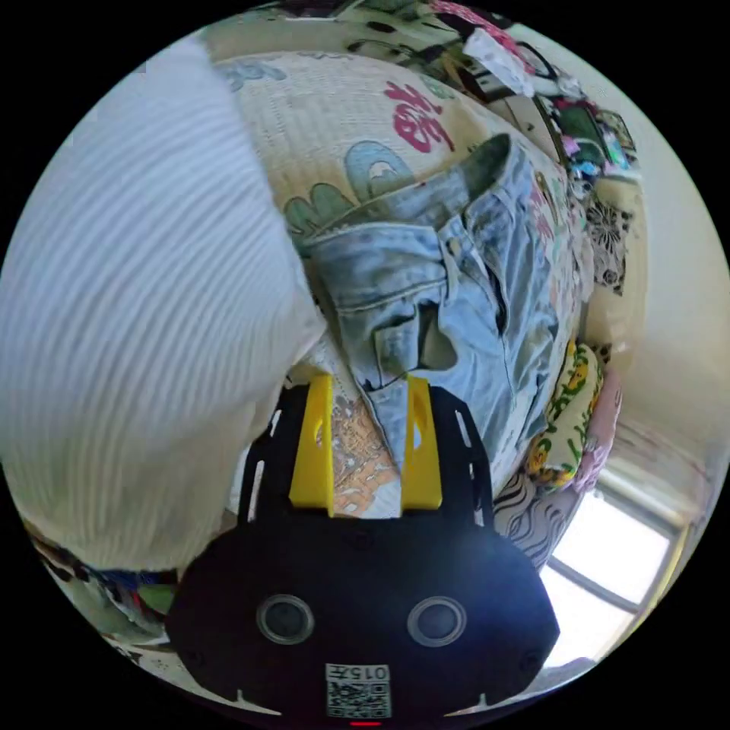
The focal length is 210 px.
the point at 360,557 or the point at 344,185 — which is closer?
the point at 360,557

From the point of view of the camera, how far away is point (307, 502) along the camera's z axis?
0.060m

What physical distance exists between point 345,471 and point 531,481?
164.2 centimetres

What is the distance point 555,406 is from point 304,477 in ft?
5.219

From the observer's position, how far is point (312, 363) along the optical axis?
0.583 feet

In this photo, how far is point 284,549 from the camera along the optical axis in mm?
42

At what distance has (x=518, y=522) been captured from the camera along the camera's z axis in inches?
36.96

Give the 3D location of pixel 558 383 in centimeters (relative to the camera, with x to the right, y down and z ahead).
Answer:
(122.6, 7.2, 104.1)

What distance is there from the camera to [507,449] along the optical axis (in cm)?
64.8

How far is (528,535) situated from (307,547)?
1.603 metres

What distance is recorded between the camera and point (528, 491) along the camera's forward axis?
1.037m

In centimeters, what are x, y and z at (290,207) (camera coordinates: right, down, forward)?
(-5.8, -12.4, 12.6)

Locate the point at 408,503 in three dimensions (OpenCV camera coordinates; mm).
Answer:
(13, 42, 61)

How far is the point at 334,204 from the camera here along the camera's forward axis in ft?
0.465

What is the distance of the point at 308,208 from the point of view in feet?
0.436

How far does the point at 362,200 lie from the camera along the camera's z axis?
0.151 meters

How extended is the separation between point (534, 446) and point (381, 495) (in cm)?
132.7

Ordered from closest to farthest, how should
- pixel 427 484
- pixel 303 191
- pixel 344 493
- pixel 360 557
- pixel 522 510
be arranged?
pixel 360 557 < pixel 427 484 < pixel 303 191 < pixel 344 493 < pixel 522 510

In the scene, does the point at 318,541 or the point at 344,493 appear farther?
the point at 344,493

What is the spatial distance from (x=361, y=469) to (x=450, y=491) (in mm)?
216

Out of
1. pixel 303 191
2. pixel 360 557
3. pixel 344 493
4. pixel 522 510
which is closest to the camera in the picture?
pixel 360 557

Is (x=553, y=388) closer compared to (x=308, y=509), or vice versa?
(x=308, y=509)
